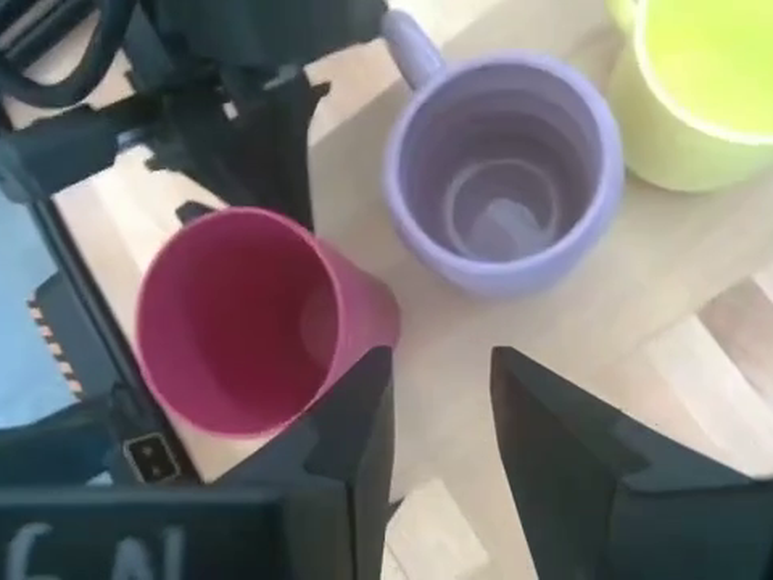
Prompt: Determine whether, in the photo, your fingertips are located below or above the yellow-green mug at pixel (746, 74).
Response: Below

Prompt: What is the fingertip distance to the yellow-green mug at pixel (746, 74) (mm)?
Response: ~265 millimeters

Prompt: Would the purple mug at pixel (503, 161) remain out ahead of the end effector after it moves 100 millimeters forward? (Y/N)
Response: Y

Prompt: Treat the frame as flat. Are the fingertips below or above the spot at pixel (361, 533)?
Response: Above

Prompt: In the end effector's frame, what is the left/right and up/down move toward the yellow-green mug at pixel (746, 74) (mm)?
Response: Right by 169 millimeters; up by 66 millimeters

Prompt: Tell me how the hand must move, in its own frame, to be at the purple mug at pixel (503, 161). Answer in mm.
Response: Right by 48 millimeters; up by 21 millimeters; forward by 196 millimeters

